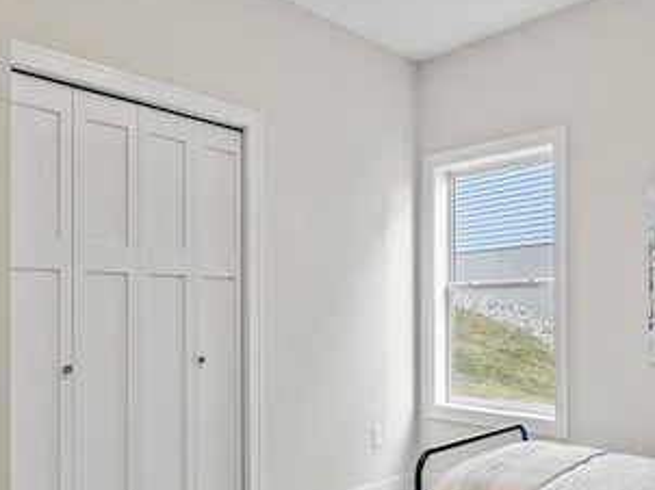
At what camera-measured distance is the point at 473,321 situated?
4.05m

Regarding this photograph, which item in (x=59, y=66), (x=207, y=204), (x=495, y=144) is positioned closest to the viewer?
(x=59, y=66)

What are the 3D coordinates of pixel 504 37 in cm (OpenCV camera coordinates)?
(104, -118, 393)

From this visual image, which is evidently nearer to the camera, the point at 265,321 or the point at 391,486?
the point at 265,321

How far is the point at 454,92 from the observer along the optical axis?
164 inches

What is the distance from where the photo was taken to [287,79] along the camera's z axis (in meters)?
3.58

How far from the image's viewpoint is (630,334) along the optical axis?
3.21 m

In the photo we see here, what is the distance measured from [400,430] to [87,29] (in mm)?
2796

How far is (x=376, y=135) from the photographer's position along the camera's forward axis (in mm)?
4049

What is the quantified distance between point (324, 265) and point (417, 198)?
3.26ft

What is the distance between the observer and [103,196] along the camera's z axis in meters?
2.83

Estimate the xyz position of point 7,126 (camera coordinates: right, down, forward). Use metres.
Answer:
(-0.97, -0.34, 2.05)

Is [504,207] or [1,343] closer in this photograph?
[1,343]

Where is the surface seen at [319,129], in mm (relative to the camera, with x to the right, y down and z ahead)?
(-34, -623, 3722)

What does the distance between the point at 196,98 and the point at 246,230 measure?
658mm

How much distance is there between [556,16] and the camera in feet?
12.2

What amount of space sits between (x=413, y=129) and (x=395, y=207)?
569 millimetres

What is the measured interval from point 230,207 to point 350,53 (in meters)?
1.29

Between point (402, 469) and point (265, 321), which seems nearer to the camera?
point (265, 321)

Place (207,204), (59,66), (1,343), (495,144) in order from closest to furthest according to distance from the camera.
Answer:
(1,343) → (59,66) → (207,204) → (495,144)

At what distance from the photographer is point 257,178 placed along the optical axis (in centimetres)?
334

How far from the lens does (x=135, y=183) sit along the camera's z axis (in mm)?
2914

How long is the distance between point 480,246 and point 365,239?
0.76 m
